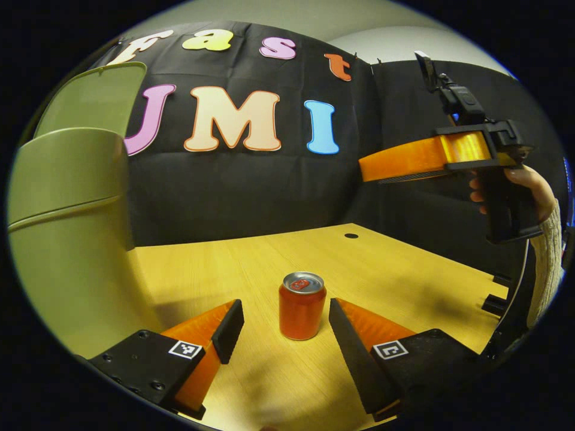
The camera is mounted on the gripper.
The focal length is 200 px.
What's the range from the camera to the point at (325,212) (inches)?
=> 31.1 inches
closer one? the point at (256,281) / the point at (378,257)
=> the point at (256,281)
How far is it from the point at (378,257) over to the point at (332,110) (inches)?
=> 28.1 inches
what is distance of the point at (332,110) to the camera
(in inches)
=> 28.1 inches
